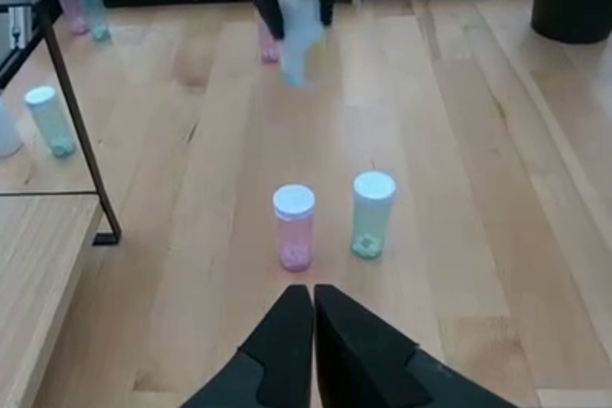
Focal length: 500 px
1. how far is the pink bottle at column 293, row 200 away from the gripper tips
Give it in m. Leave out the unit.
0.209
